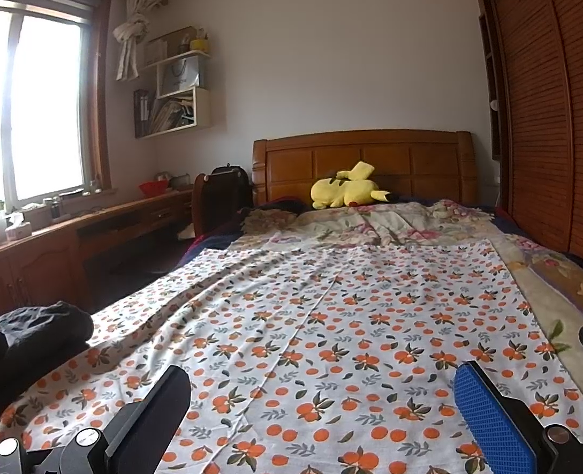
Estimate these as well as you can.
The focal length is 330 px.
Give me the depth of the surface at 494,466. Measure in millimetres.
65 mm
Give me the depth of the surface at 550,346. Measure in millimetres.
441 mm
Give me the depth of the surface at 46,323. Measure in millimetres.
556 mm
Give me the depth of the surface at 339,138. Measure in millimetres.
2142 mm
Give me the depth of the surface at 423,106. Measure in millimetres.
2005 mm
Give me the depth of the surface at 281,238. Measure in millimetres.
1601 mm
